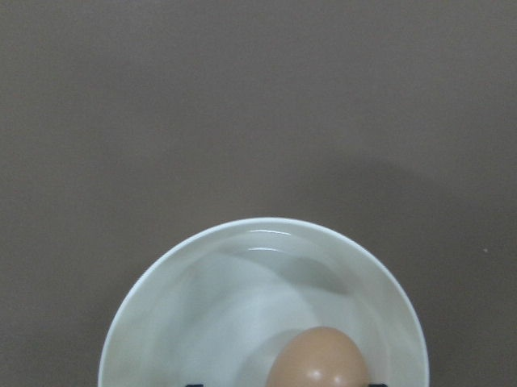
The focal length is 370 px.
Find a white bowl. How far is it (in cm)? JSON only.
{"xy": [161, 323], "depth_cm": 17.3}
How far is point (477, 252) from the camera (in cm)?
19.4
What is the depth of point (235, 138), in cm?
18.6
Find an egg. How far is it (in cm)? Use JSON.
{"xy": [317, 359], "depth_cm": 14.6}
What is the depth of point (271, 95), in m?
0.188
